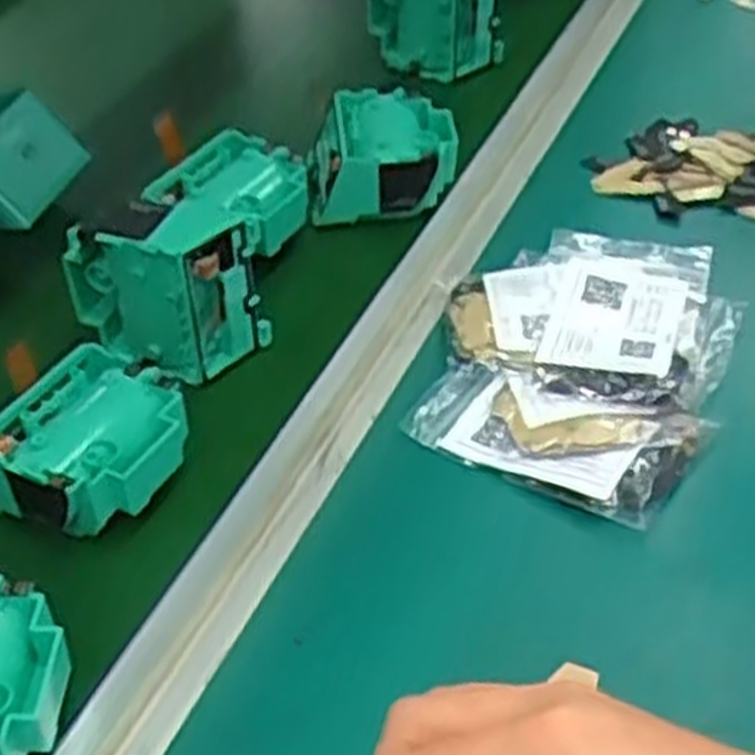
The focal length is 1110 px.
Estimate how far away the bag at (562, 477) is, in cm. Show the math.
Opposite edges: (411, 413), (686, 478)
Physical size ≈ 12.5 cm
Apparent size = √((686 − 411)² + (478 − 413)²) = 283 px
Distance = focal length × physical size / apparent size = 1110 × 12.5 / 283 = 49.0 cm
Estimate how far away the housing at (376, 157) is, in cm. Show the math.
Opposite edges: (311, 157), (458, 157)
Physical size ≈ 7.9 cm
Apparent size = 458 − 311 = 147 px
Distance = focal length × physical size / apparent size = 1110 × 7.9 / 147 = 59.7 cm
